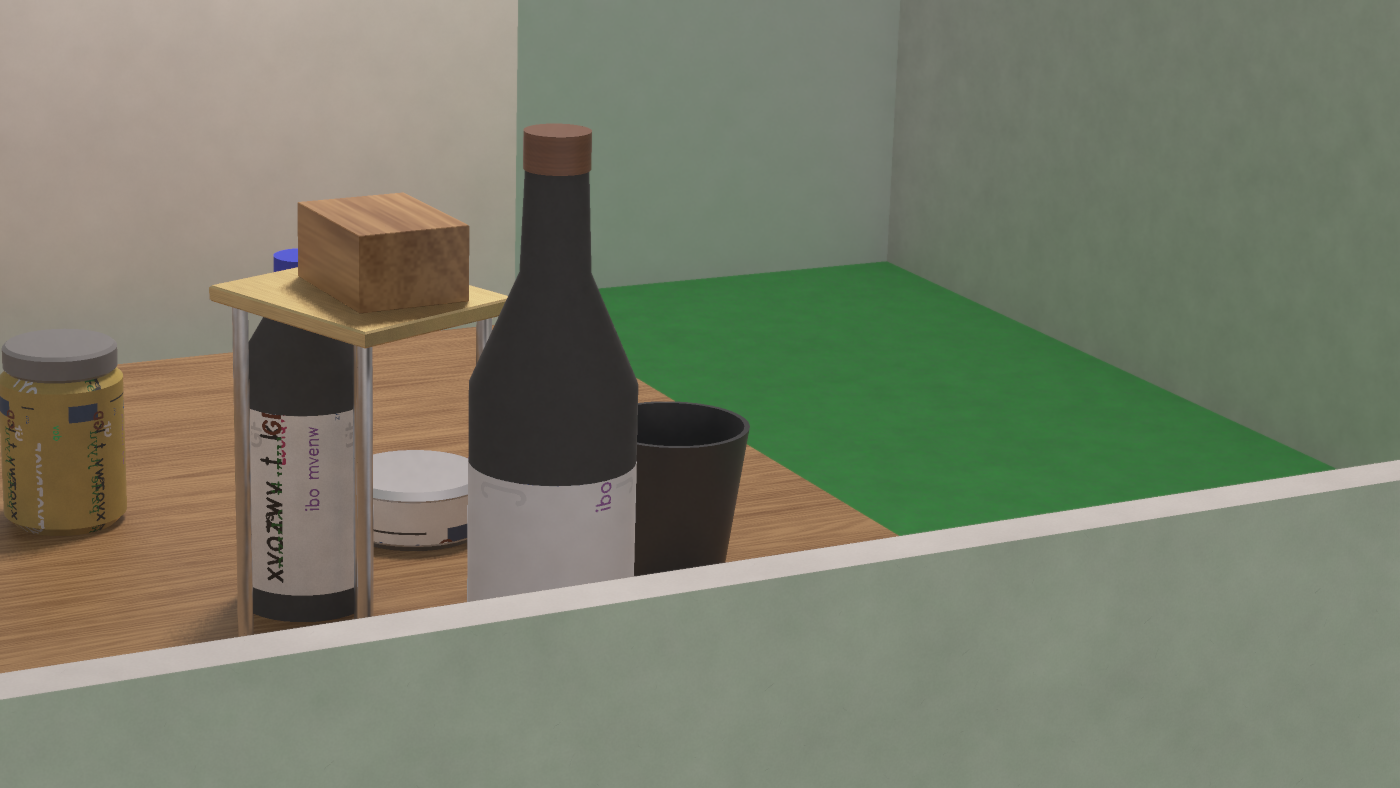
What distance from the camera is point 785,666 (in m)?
0.965

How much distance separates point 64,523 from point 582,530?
1.496ft

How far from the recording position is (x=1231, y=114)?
475.6cm

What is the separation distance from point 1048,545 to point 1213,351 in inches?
155.30

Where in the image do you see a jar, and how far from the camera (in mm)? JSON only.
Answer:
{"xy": [62, 432], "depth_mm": 1554}

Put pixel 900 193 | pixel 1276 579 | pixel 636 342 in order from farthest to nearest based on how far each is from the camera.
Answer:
pixel 900 193
pixel 636 342
pixel 1276 579

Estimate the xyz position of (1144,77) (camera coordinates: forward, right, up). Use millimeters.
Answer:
(4971, 793, 565)

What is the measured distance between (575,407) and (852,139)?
4.577 meters

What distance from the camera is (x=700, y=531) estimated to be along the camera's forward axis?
149.1 centimetres

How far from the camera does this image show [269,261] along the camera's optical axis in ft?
6.618

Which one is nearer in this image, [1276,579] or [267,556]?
[1276,579]

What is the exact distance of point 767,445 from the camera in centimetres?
462.7

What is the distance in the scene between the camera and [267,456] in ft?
4.724

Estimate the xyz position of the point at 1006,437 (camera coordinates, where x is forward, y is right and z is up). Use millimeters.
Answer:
(4709, 518, -74)

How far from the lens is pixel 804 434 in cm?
469.1

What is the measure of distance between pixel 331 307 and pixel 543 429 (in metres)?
0.161

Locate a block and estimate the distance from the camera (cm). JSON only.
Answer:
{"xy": [383, 252], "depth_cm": 130.9}

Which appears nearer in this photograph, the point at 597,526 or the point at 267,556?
the point at 597,526

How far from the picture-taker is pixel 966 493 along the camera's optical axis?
4.420 metres
